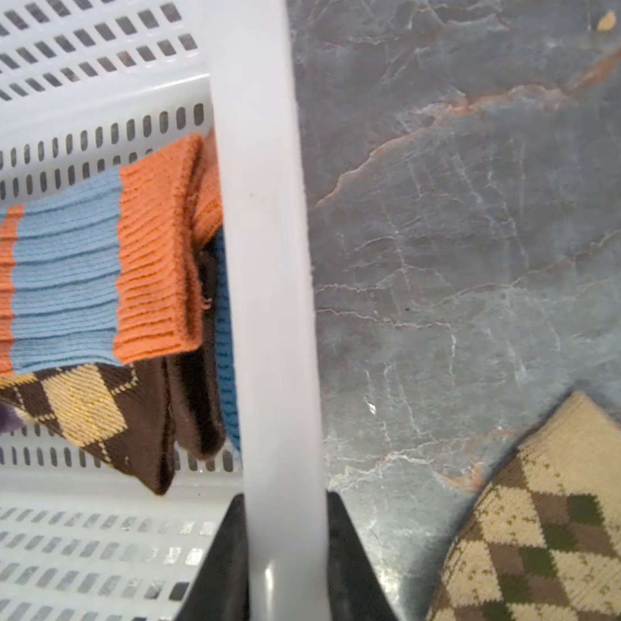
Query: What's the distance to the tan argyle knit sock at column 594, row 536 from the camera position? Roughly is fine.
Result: 6 inches
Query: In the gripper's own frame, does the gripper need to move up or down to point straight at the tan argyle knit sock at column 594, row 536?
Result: down
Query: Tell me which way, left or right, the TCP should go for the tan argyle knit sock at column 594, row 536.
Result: right
